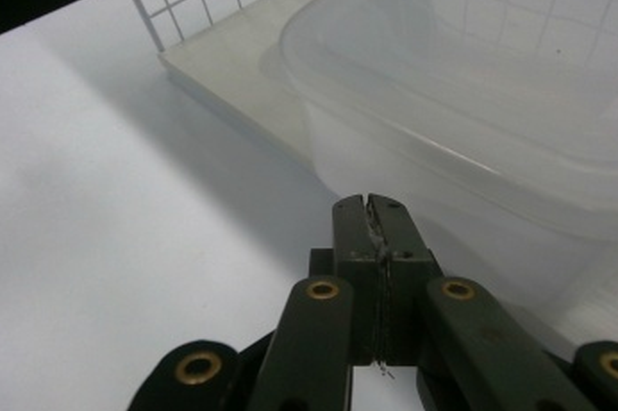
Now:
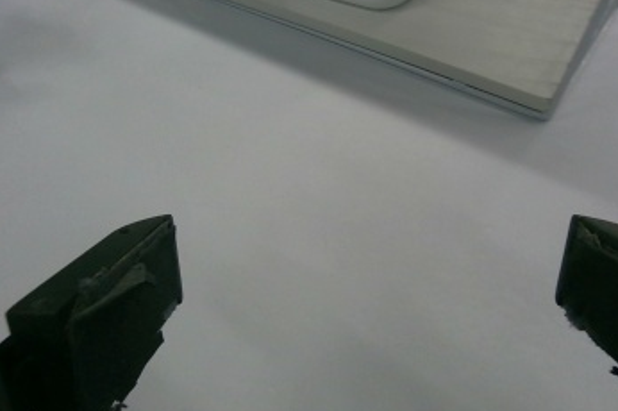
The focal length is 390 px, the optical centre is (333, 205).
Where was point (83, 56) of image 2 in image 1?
[27, 240]
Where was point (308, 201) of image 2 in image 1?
out of view
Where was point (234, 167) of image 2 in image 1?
out of view
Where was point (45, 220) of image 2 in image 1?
out of view
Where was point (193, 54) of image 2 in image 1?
[196, 265]
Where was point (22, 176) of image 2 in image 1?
out of view
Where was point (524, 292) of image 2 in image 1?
out of view
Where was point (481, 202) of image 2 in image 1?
out of view
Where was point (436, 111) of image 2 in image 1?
out of view
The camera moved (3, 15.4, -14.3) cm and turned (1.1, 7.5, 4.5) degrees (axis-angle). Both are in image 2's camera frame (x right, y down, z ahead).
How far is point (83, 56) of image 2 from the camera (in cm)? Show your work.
Match in image 1: (27, 240)
Lens distortion: small
With the camera's turn undone = (27, 240) rotated by (-1.1, -7.5, -4.5) degrees = (-62, 282)
Disparity in y = 282 - 56 = 226 px
Pixels from centre = 282 - 205 = 77 px
Depth = (focal length * move down - pixels from centre * move ahead) / disparity = (390 * 15.4 - 77 * (-14.3)) / 226 = (6006 - (-1101.1)) / 226 = 7107.1 / 226 = 31.4 cm
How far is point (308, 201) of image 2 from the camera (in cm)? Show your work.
Match in image 1: out of view, so can't triangulate
Depth by eye ~ 21.2 cm
